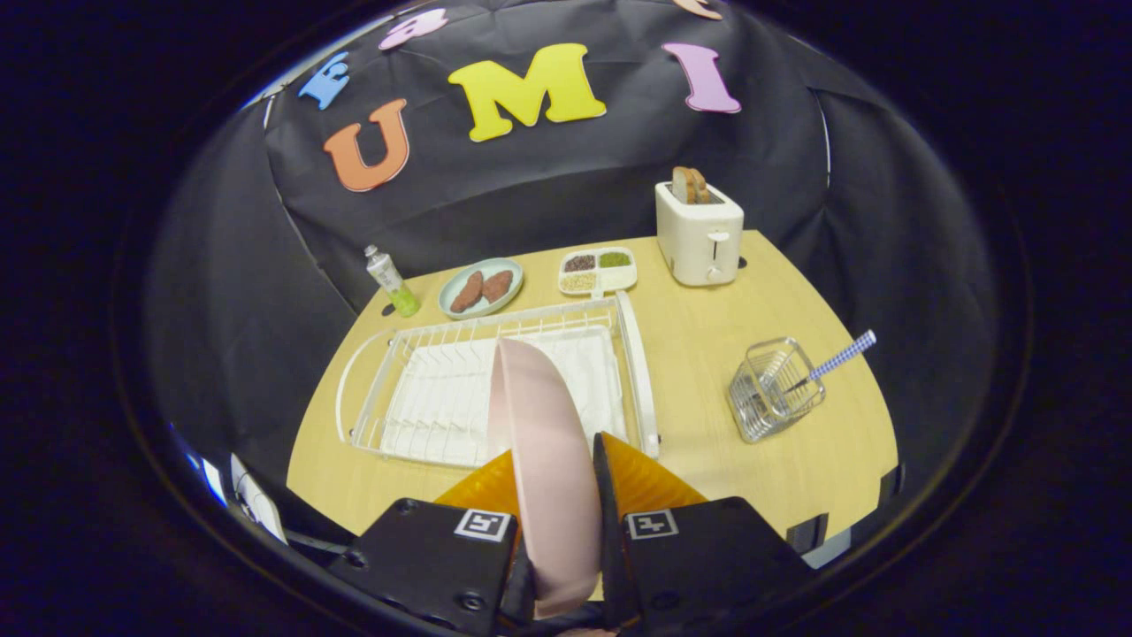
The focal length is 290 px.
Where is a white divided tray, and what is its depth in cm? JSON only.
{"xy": [597, 270], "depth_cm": 58.5}
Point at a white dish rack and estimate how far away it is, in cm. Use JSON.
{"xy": [451, 385], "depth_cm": 42.8}
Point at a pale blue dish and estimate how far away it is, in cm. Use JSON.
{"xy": [480, 287], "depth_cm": 61.6}
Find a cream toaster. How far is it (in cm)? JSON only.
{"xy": [698, 232], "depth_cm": 41.2}
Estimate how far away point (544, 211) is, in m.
0.705
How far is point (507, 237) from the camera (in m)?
0.757
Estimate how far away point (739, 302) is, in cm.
45.0
